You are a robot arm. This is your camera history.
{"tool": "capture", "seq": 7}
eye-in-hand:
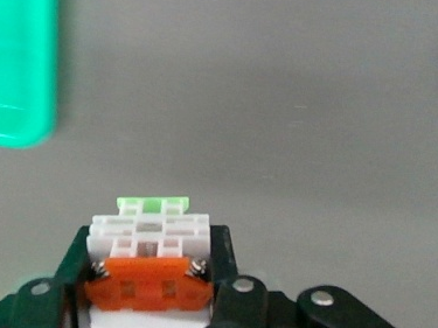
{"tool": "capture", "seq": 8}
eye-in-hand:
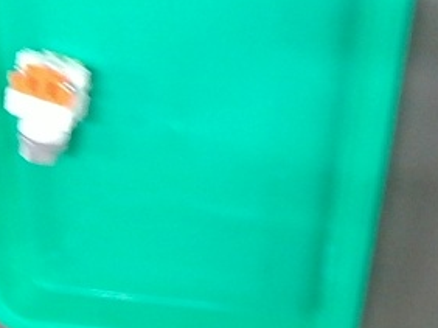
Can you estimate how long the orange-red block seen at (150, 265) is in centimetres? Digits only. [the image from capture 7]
3.4

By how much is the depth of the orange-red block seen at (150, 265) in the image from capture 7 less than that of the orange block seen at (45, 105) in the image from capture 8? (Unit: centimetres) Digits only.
22.6

